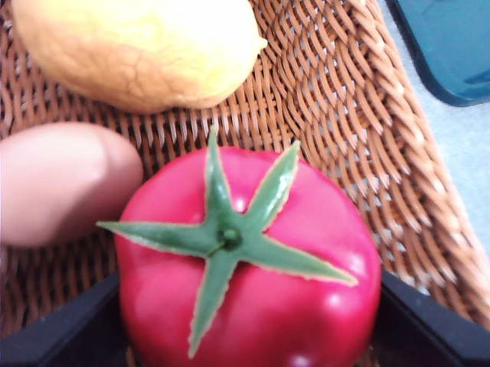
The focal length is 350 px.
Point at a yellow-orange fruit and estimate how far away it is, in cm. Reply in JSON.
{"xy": [138, 47], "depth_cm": 12.3}
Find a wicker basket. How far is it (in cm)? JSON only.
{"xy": [368, 115], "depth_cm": 14.2}
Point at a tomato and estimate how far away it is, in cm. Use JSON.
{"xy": [306, 306], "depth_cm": 7.9}
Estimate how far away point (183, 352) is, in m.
0.076
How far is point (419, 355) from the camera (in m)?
0.081
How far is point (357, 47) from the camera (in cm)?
14.6
